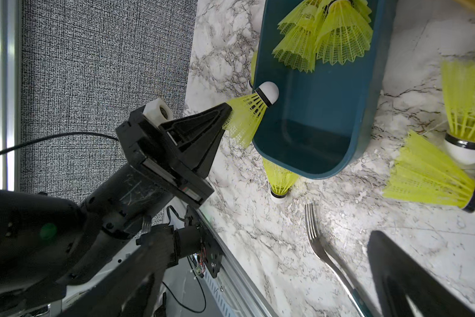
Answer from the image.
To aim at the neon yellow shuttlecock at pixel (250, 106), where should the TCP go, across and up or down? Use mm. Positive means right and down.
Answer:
-21, -3
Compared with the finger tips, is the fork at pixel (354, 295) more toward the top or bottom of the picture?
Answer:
bottom
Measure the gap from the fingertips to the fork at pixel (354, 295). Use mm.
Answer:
218
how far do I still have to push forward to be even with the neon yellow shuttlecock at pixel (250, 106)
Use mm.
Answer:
165
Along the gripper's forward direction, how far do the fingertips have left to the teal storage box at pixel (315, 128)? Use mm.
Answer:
205
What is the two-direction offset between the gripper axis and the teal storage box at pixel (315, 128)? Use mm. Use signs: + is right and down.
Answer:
69, 43
